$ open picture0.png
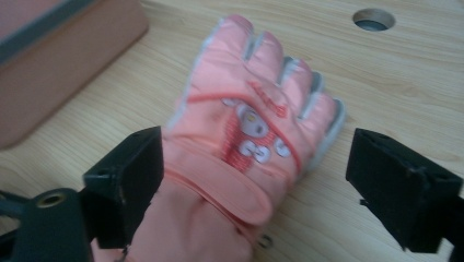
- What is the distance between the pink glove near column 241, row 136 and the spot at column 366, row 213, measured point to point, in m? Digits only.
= 0.121
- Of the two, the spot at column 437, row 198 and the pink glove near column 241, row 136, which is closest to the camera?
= spot at column 437, row 198
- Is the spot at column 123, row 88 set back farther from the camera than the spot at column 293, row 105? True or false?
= True
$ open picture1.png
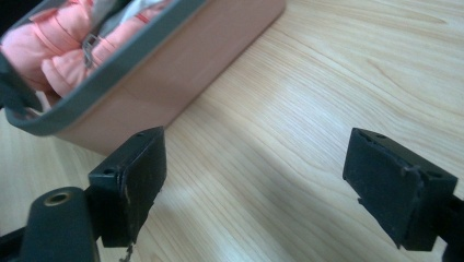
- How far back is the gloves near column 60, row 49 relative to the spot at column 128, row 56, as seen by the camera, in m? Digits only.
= 0.052
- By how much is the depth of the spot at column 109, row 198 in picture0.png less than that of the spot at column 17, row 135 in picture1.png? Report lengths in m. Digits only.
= 0.248
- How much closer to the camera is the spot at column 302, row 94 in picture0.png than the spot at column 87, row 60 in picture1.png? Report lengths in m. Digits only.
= 0.039
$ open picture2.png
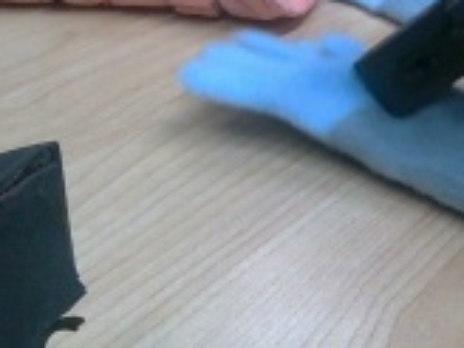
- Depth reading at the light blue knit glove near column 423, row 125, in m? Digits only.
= 0.199
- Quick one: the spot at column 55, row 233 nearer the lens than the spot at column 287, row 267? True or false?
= True
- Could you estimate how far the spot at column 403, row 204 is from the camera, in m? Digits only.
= 0.193
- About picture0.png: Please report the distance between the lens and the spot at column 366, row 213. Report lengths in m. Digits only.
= 0.180
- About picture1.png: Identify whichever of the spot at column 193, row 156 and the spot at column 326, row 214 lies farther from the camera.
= spot at column 193, row 156
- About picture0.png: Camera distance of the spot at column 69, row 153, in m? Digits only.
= 0.242
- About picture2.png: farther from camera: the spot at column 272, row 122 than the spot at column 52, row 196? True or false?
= True
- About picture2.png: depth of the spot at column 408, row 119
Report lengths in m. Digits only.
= 0.201
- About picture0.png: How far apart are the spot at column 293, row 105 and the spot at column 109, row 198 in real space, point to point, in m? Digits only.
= 0.127
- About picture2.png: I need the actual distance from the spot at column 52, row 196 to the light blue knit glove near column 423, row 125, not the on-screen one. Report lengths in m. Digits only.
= 0.140
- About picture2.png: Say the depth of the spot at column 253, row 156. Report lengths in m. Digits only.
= 0.217
